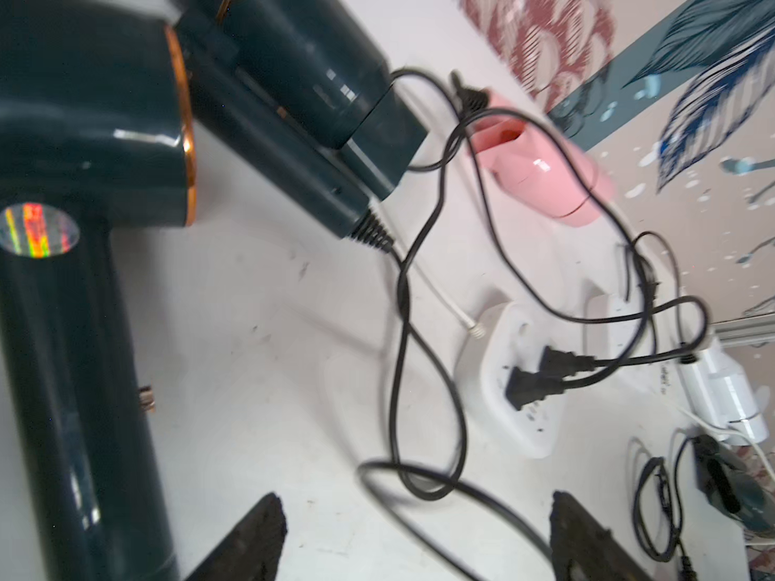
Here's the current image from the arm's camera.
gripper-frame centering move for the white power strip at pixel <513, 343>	right: 3.0 in and down: 2.3 in
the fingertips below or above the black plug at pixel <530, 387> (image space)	below
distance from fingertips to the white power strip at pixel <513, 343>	7.8 in
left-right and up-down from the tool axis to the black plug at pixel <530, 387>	right: 3.3 in and down: 2.8 in
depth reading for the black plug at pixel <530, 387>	9.9 in
